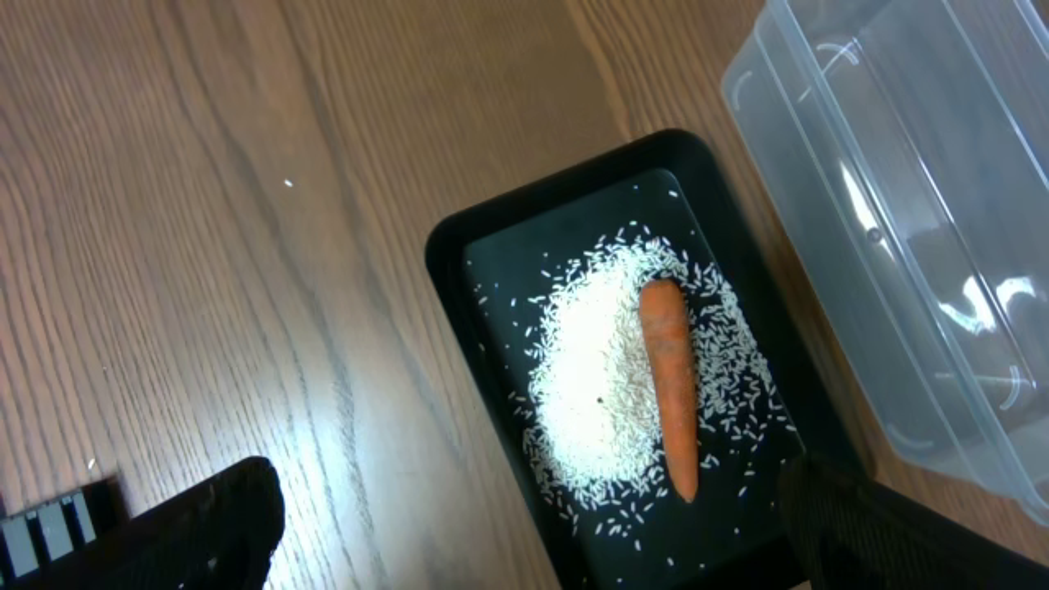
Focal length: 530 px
Is the carrot wider than 0.01 m across? (yes/no)
Answer: yes
Along the camera's axes, how far is it from the black tray @ (x=530, y=230) to the carrot @ (x=664, y=313) in each of left/right, up/down and forward/back? [m]
Answer: right by 0.082 m, down by 0.054 m, back by 0.028 m
